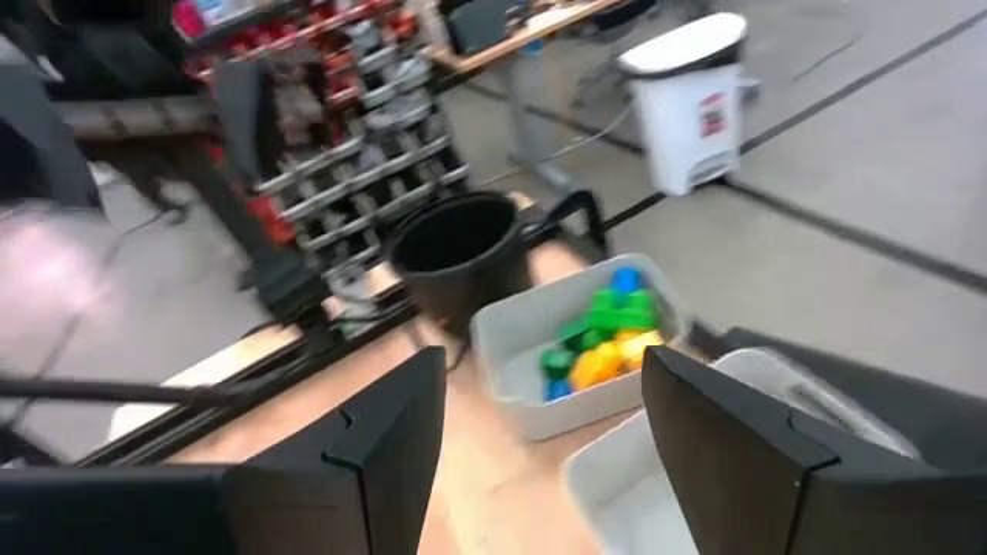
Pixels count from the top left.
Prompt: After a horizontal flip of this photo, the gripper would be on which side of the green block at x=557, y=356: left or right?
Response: Right

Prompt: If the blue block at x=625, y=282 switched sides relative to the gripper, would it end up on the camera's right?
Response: No

